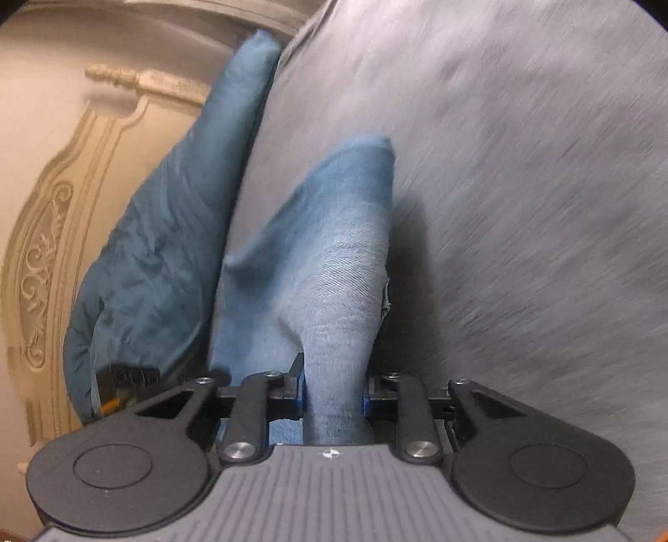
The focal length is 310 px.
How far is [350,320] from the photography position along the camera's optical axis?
11.7 centimetres

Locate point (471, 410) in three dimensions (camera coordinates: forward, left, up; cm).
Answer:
(7.1, -3.6, -3.3)

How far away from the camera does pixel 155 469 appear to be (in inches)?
1.85

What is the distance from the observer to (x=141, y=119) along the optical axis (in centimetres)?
99.6

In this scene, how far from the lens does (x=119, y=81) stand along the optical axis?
902mm

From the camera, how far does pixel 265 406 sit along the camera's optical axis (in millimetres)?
76

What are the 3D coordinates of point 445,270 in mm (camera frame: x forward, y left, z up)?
(160, -60, 8)

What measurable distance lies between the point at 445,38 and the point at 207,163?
599mm

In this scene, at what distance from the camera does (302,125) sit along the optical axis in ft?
1.37

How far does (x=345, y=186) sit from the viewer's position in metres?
0.14

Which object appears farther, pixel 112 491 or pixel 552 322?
pixel 552 322

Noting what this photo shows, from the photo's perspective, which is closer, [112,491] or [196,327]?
[112,491]

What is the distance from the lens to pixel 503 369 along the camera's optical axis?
12.0cm

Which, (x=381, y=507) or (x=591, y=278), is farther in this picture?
(x=591, y=278)

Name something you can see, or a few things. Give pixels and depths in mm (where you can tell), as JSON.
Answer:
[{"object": "sheet", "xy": [522, 167], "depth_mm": 127}, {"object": "ornate cream headboard", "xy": [46, 234]}, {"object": "blue pillow", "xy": [167, 250], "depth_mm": 640}]

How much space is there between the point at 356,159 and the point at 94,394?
831mm

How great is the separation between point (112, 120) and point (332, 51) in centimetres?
110.4

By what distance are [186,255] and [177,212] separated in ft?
0.36
